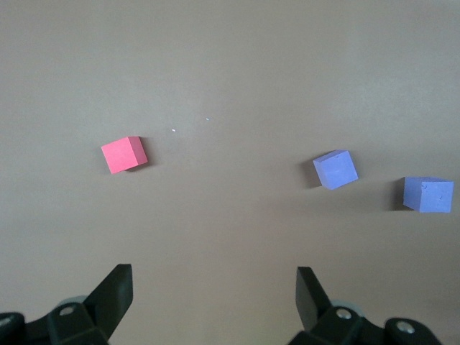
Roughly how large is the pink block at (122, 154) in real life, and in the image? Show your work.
Real span ≈ 7.6 cm
Edges: (106, 160), (142, 147)
Span in the image = √((142 − 106)² + (160 − 147)²) = 38 px
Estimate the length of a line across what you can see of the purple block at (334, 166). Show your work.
Real span ≈ 6.8 cm
Edges: (329, 153), (342, 185)
Span in the image = √((342 − 329)² + (185 − 153)²) = 35 px
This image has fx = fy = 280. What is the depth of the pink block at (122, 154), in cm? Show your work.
Distance from the camera = focal length × real span / span in the image = 280 × 7.6 / 38 = 56.0 cm
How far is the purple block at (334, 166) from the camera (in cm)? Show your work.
Distance from the camera = focal length × real span / span in the image = 280 × 6.8 / 35 = 54.4 cm
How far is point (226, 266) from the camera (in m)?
0.637
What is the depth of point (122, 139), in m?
0.555
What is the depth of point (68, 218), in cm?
63.4
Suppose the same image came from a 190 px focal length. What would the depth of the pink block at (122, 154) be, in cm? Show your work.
Distance from the camera = focal length × real span / span in the image = 190 × 7.6 / 38 = 38.0 cm
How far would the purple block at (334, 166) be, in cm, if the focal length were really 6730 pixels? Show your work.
Distance from the camera = focal length × real span / span in the image = 6730 × 6.8 / 35 = 1307.5 cm
